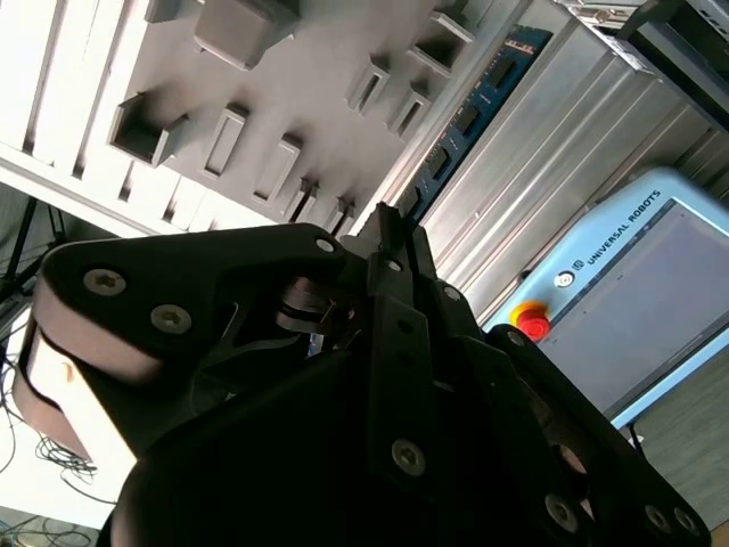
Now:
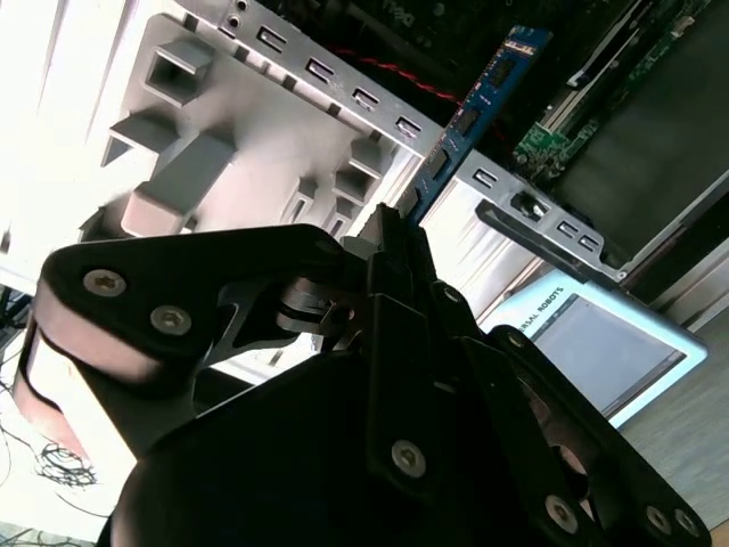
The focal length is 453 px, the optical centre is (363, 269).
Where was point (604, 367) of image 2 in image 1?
[691, 294]
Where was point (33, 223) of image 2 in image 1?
[61, 116]
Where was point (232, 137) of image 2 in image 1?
[297, 1]
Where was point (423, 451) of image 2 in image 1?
on the gripper
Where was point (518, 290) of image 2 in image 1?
[605, 197]
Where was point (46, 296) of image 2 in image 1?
on the gripper
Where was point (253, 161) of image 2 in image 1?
[317, 32]
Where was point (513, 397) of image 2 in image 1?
on the gripper
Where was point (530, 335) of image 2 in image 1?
[616, 251]
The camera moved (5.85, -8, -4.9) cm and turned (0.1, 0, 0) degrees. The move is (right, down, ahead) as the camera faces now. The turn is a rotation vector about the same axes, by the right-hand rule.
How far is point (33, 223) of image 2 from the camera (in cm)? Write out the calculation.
In image 1: (61, 116)
Lens distortion: small
Without the rotation = (61, 116) rotated by (-0.1, 0, 0) degrees = (61, 117)
Shift in y = 117 - 223 = -106 px
Pixels from centre = 117 - 269 = -152 px
Depth = (focal length · move down - pixels from centre · move ahead) / shift = (453 · (-8) - (-152) · (-4.9)) / (-106) = (-3624 - 744.8) / (-106) = -4368.8 / (-106) = 41.2 cm
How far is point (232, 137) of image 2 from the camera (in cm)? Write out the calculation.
In image 1: (297, 1)
Lens distortion: small
Without the rotation = (297, 1) rotated by (-0.1, 0, 0) degrees = (297, 2)
Shift in y = 2 - 137 = -135 px
Pixels from centre = 2 - 269 = -267 px
Depth = (focal length · move down - pixels from centre · move ahead) / shift = (453 · (-8) - (-267) · (-4.9)) / (-135) = (-3624 - 1308.3) / (-135) = -4932.3 / (-135) = 36.5 cm
